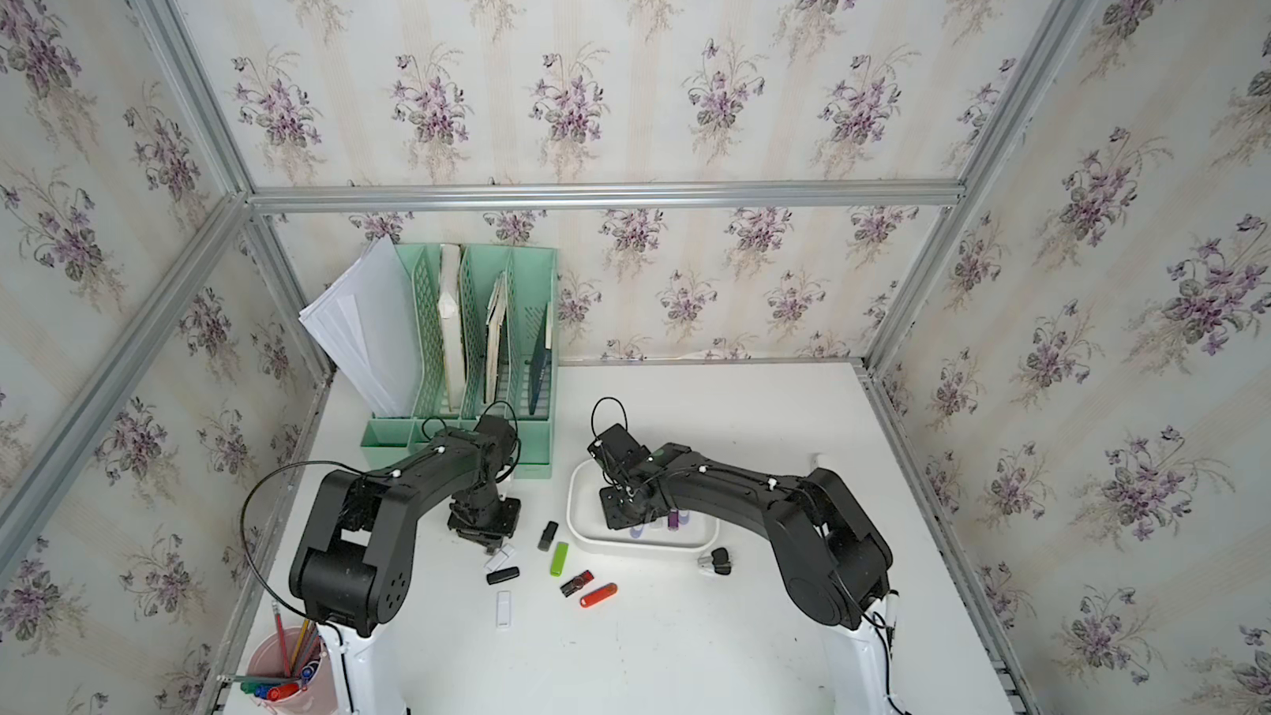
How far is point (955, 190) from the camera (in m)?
0.971
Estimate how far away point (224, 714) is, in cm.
80.3
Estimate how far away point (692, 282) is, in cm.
114.0
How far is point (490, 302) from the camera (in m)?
1.033
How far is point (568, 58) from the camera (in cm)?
84.2
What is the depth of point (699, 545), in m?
0.892
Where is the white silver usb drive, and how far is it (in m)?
(469, 588), 0.913 m
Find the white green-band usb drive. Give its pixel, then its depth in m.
(555, 631), 0.871 m
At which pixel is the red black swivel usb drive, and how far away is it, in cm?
(567, 589), 90.7 cm
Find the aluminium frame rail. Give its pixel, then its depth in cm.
(886, 192), 96.6 cm
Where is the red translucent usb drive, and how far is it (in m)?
(608, 589), 0.915 m
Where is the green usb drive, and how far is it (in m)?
(559, 560), 0.935 m
